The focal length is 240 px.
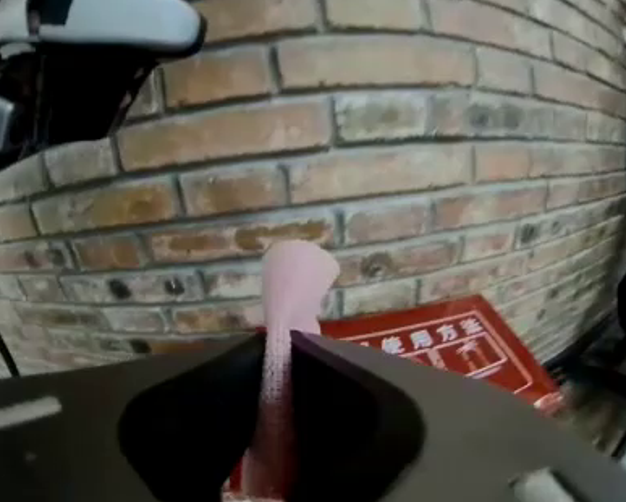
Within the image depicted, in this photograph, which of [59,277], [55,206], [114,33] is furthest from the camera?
[59,277]

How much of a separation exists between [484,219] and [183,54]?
40.7 centimetres

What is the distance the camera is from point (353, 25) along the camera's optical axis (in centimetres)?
19.6

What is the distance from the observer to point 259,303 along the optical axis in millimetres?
333

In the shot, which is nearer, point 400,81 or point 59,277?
point 400,81

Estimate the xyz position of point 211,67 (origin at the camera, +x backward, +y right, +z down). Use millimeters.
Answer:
(-193, -101, -186)

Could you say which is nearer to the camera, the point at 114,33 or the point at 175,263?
the point at 114,33

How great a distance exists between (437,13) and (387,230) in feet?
0.910

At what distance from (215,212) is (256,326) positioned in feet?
0.588

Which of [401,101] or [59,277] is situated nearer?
[401,101]

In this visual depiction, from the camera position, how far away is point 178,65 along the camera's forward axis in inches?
7.23

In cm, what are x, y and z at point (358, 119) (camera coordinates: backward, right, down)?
(-24.5, 5.3, -14.3)

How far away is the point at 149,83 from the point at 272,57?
13.5 centimetres

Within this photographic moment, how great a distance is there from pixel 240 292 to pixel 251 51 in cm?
29.0

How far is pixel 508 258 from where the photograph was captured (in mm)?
376

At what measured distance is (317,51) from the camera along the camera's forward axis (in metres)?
0.205

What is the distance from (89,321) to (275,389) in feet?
1.395

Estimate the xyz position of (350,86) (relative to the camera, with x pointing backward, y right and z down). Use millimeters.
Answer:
(-227, 44, -174)

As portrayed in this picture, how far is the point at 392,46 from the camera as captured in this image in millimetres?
211

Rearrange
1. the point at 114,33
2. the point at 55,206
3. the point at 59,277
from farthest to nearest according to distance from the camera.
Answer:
1. the point at 59,277
2. the point at 55,206
3. the point at 114,33

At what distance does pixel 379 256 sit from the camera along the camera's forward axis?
0.329 meters

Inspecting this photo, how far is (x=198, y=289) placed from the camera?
0.307 m

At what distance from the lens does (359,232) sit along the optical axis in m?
0.309
